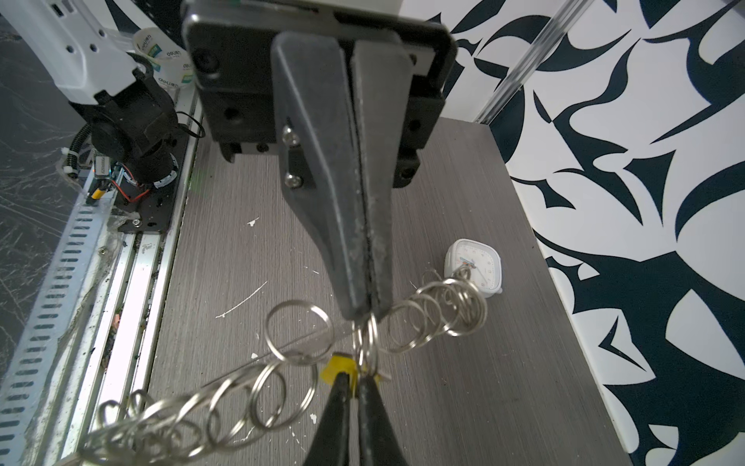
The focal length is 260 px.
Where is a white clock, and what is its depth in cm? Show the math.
Position in the image: (469, 253)
Edge pixels: (448, 250), (501, 279)
Span in pixels = sqrt((501 - 448)^2 + (279 - 250)^2) = 60 px
Physical span ≈ 10.2 cm
Distance = focal length * physical span / span in pixels = 260 * 10.2 / 60 = 44.2 cm
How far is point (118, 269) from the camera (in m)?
0.348
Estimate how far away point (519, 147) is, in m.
0.688
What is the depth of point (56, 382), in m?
0.283
